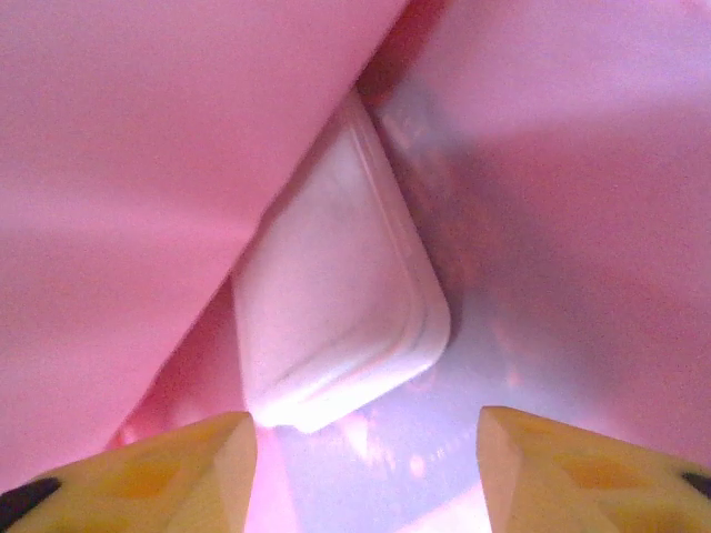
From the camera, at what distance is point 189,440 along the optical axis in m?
0.076

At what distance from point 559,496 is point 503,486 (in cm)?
2.1

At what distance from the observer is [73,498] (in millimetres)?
60

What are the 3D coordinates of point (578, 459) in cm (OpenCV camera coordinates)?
(3.5, 3.0, 6.9)

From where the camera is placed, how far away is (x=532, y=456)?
0.068 metres

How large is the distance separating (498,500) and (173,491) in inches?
2.23

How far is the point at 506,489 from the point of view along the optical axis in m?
0.076

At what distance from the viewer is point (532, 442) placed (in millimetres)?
72

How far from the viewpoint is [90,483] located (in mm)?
63

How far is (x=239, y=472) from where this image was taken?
8.4 cm

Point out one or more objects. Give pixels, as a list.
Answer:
- pale flat rounded-corner case (334,312)

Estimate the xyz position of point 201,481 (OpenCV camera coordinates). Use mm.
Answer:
(-23, 32, 65)

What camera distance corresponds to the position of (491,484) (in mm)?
84

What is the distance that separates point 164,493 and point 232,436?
0.77 inches
